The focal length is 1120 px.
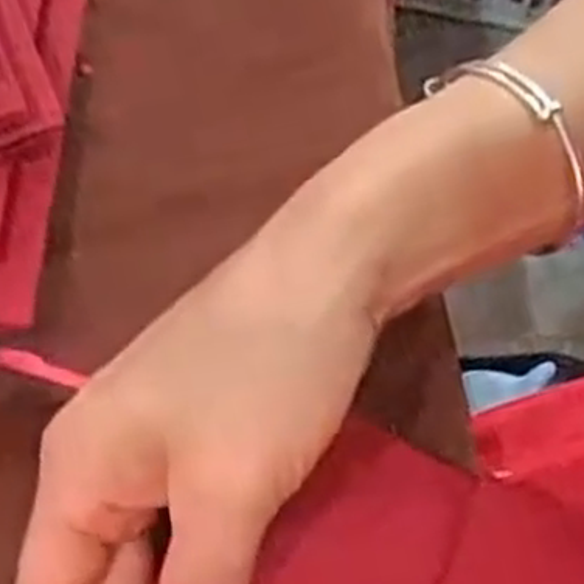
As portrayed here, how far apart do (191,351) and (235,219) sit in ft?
0.448

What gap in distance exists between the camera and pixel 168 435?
24.9cm

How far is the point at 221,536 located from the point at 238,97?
20.5cm

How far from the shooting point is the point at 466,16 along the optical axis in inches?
45.20

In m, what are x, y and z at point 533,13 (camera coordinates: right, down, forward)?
(0.242, -0.280, 1.130)

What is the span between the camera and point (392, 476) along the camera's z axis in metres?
0.314

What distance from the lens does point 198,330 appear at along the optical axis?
25.8 cm

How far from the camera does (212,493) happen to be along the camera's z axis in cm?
24.9

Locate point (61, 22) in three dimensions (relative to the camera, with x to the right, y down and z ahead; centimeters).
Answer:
(-8.3, -9.7, 39.8)

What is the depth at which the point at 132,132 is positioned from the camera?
0.394m

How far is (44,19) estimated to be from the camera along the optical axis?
394 mm

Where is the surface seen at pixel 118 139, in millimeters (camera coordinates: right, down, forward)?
(-61, -54, 391)

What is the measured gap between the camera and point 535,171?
0.985 ft

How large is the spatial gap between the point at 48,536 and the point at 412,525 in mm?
105

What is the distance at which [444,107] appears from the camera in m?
0.303

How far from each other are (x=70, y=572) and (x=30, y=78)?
0.165 metres
